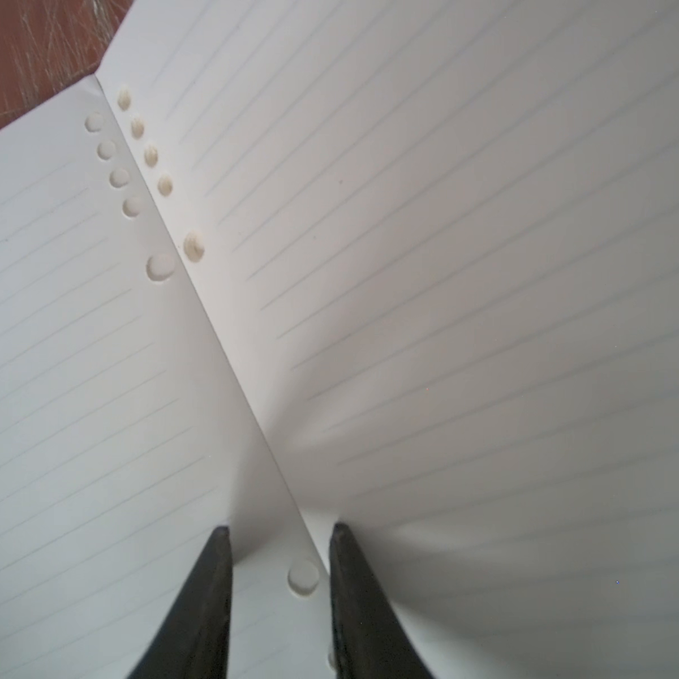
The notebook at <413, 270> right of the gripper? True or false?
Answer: true
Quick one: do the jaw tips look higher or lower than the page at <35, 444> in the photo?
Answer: In the photo, the jaw tips appear lower than the page at <35, 444>.
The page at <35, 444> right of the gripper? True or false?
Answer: false
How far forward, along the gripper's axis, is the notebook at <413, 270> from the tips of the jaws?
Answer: 1.3 cm from the fingertips.
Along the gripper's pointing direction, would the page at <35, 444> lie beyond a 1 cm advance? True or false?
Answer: true
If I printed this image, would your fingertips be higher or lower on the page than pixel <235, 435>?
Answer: The fingertips are lower in the image.
